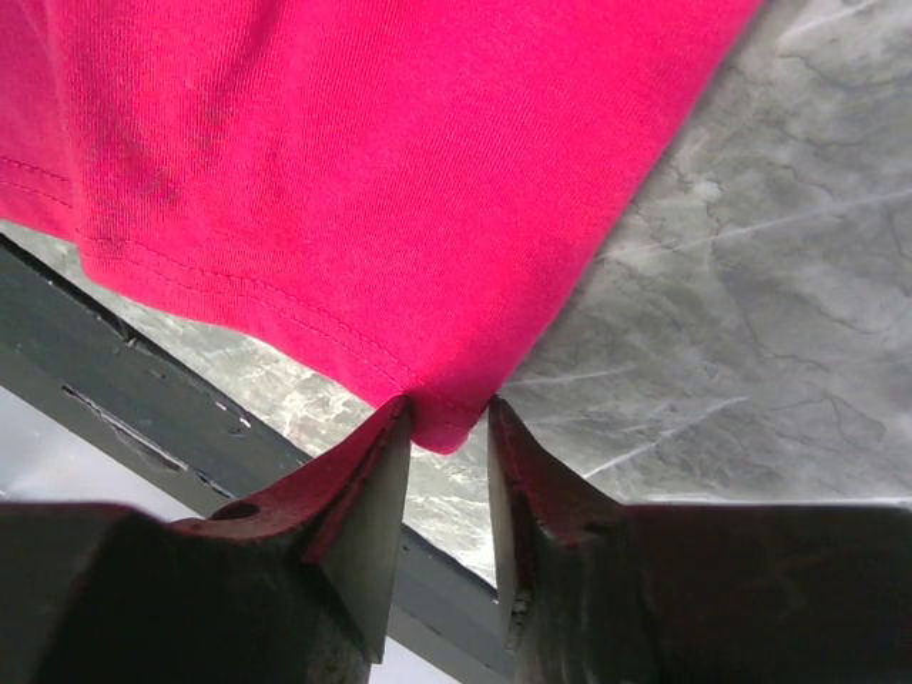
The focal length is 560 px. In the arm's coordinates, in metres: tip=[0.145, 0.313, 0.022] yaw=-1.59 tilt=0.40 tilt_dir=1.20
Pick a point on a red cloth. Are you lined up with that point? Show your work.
Red cloth: pixel (375, 185)
Going straight down, the gripper lands at: (448, 406)
Gap right in the picture ≈ -0.016 m
Gap up in the picture ≈ 0.059 m
Picture right, in the arm's axes = (cos(yaw), sin(yaw)) = (cos(-1.59), sin(-1.59)) = (-0.019, -1.000)
Picture up, in the arm's axes = (-sin(yaw), cos(yaw)) = (1.000, -0.019)
Move = gap right × picture right + gap up × picture up = -0.016 × (-0.019, -1.000) + 0.059 × (1.000, -0.019) = (0.059, 0.015) m
New position = tip + move = (0.145, 0.313) + (0.059, 0.015) = (0.204, 0.328) m
Distance to move = √(0.059² + 0.015²) = 0.061 m
Lined up (within 0.02 m)? 0.061 ≥ 0.02, so no
